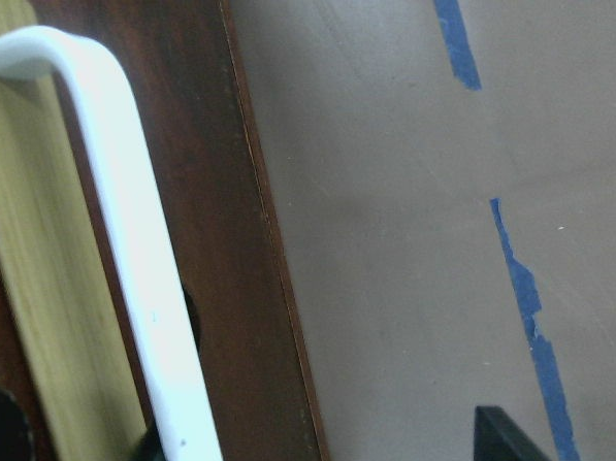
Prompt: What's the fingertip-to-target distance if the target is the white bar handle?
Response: about 13.9 centimetres

